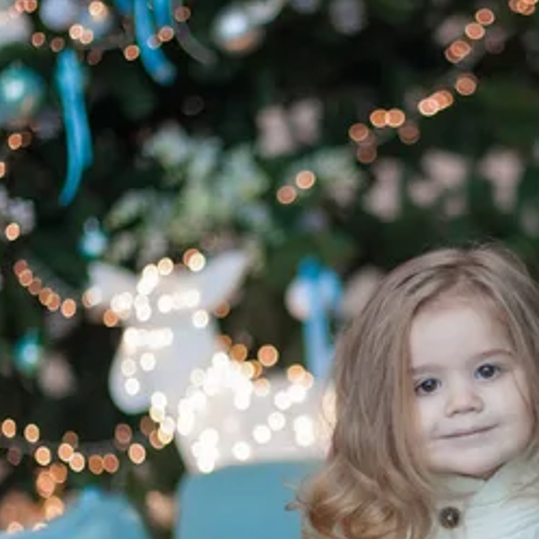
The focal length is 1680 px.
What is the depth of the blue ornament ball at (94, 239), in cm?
372.5
